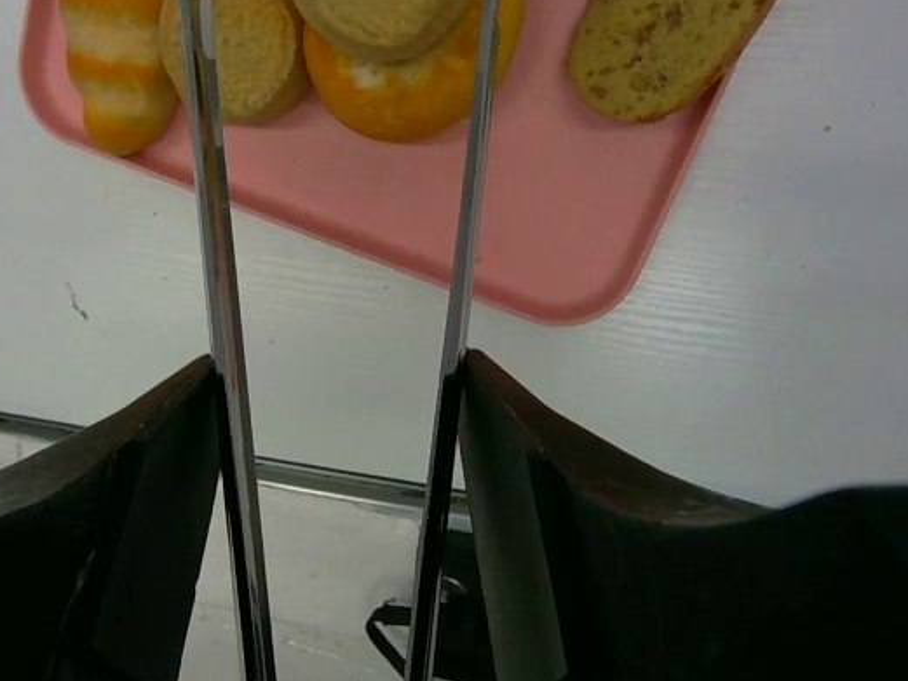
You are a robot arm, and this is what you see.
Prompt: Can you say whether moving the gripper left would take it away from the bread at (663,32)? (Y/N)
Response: Y

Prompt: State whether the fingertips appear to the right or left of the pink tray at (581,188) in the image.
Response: left

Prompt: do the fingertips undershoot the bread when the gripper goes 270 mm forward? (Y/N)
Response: N

